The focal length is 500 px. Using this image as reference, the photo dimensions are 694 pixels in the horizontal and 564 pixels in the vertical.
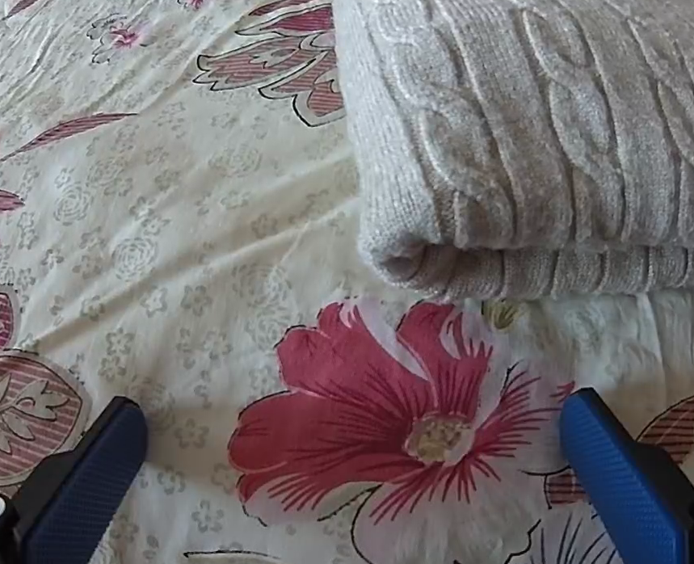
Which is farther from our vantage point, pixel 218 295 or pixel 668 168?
pixel 218 295

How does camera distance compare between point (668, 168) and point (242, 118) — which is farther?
point (242, 118)

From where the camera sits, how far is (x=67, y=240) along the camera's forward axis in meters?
0.129

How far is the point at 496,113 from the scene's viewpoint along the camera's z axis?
0.086 meters

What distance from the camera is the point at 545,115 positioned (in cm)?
8.5

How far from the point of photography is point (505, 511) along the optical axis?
9.4 centimetres

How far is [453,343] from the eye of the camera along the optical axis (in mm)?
110

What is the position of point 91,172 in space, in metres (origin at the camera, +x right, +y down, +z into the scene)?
(-0.081, -0.034, 0.140)

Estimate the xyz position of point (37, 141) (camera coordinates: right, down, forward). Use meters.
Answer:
(-0.113, -0.050, 0.150)

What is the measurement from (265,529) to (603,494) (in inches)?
2.72

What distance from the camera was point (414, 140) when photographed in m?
0.086

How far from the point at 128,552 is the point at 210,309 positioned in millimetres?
61

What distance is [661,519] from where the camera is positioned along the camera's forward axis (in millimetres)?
61

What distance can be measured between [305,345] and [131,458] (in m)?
0.047

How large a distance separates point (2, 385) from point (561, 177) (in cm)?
14.4

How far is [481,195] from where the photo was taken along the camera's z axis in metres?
0.084

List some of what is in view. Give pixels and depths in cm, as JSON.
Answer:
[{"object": "floral bedspread", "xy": [76, 222], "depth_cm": 13.1}]

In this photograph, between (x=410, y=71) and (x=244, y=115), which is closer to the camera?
(x=410, y=71)
